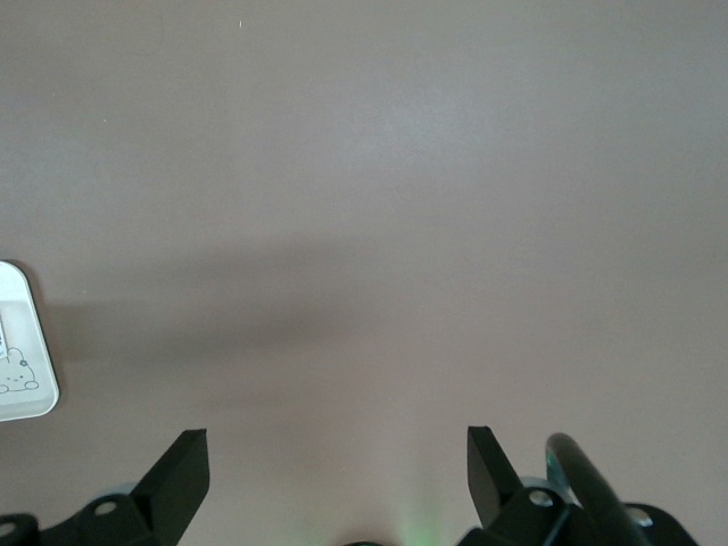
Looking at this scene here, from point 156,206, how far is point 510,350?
0.516 meters

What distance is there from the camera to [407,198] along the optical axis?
0.574 metres

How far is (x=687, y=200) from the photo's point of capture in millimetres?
590

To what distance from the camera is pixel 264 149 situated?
55.3cm

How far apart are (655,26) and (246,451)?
78.4 cm

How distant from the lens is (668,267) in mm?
609

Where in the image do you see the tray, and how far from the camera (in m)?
(27,387), 0.599 m

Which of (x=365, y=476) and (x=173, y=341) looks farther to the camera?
(x=365, y=476)

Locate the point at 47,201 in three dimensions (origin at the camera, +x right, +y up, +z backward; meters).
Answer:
(-0.407, 0.093, -0.555)

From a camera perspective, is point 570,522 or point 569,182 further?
point 569,182

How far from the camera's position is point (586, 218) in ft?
1.934

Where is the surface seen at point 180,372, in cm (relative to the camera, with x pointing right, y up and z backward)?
(-25.9, -13.6, -61.0)

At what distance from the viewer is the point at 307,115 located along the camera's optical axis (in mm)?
547

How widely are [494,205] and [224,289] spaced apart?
37.5 cm

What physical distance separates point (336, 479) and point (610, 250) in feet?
1.681

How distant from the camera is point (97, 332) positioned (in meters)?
0.593

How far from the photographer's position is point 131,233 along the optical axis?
1.861 feet
